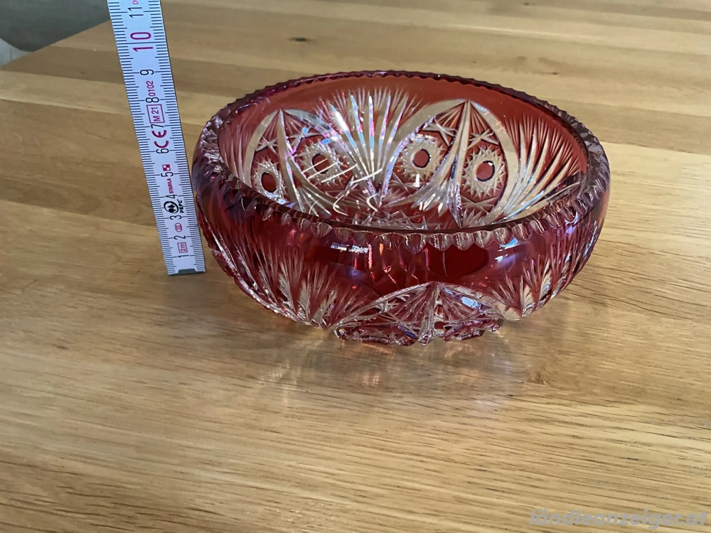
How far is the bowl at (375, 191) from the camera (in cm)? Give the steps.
Edge pixels: (194, 199), (608, 199)
Actual size ≈ 17.4 cm
Size in pixels = 608 - 194 = 414 px
Focal length ≈ 600 px
Depth = focal length * actual size / size in pixels = 600 * 17.4 / 414 = 25.2 cm
